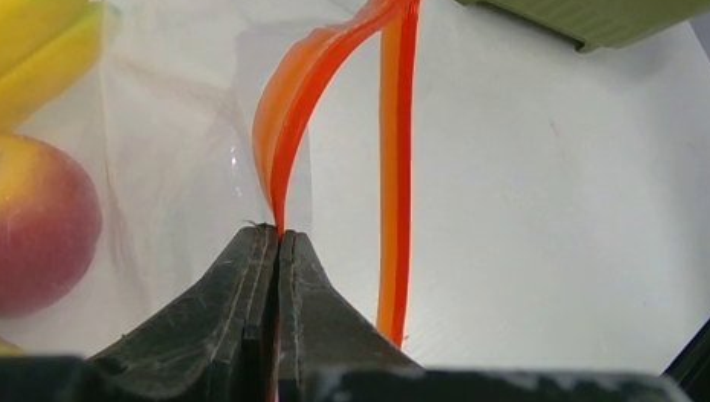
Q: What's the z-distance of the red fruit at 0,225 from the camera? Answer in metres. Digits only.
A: 0.232
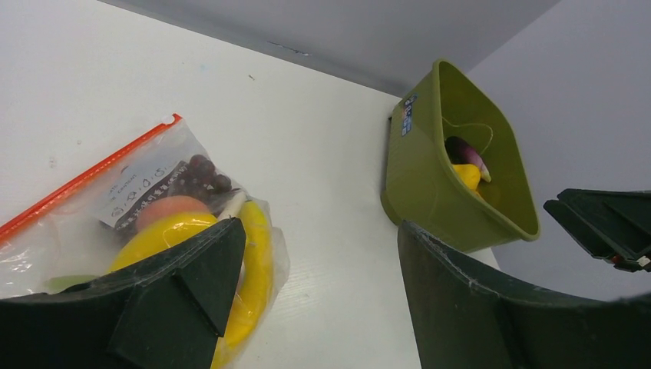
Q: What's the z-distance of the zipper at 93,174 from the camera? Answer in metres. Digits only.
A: 0.358
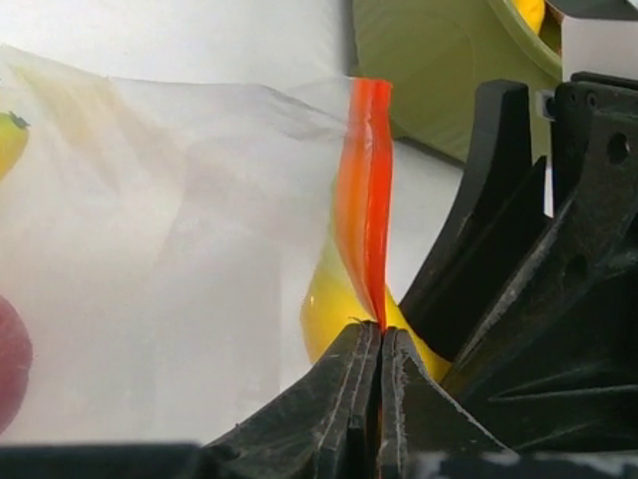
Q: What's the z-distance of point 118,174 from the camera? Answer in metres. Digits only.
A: 0.380
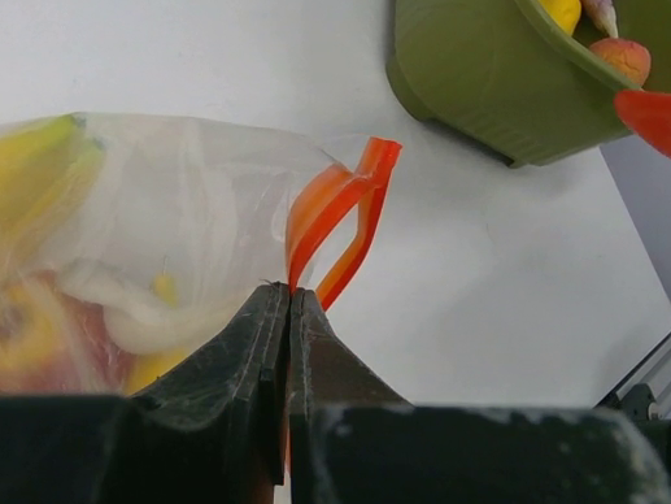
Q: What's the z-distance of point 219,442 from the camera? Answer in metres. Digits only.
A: 0.055
